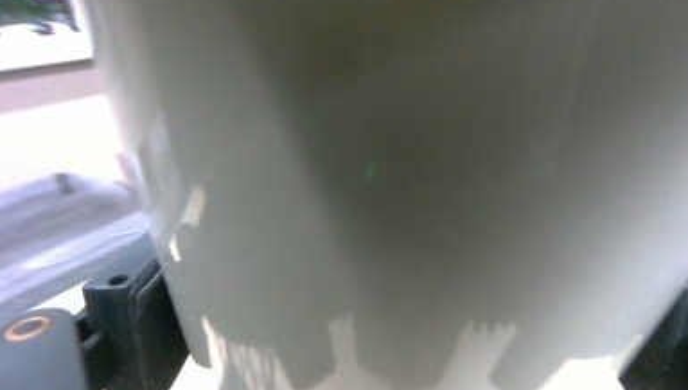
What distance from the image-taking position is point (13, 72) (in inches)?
47.85

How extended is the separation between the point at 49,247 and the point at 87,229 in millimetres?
150

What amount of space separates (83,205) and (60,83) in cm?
76.9

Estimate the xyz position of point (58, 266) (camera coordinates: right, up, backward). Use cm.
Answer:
(-109.6, -27.6, -150.7)

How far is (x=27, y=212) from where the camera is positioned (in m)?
1.83

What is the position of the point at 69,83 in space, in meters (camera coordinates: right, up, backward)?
(-0.942, 0.382, -1.338)

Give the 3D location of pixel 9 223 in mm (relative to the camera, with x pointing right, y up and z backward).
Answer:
(-1490, -128, -1752)

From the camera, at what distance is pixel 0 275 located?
146.4cm

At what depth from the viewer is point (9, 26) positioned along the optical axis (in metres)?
1.20

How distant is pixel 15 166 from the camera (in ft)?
4.30

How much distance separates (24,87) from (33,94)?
0.098 ft

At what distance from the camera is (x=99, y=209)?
1.85 m

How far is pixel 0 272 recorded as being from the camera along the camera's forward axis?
4.845 ft

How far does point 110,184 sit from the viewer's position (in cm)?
204.1

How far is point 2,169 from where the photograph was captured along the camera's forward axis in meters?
1.29
